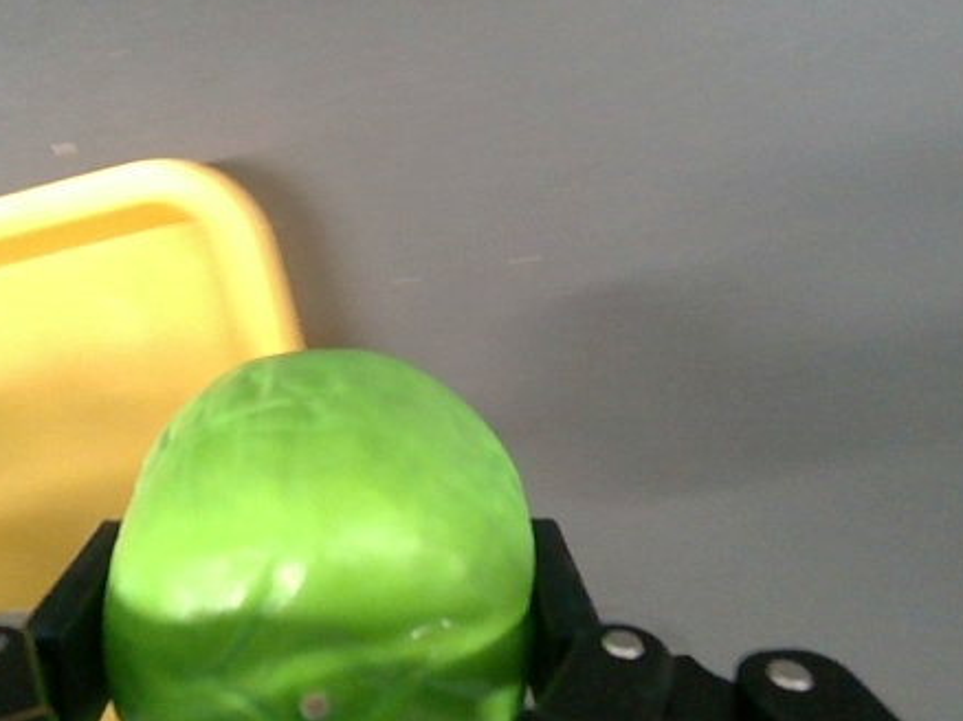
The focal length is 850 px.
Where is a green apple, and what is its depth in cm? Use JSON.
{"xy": [319, 588], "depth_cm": 11.3}
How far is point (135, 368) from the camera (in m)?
0.318
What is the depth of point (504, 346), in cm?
30.3
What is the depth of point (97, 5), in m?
0.299
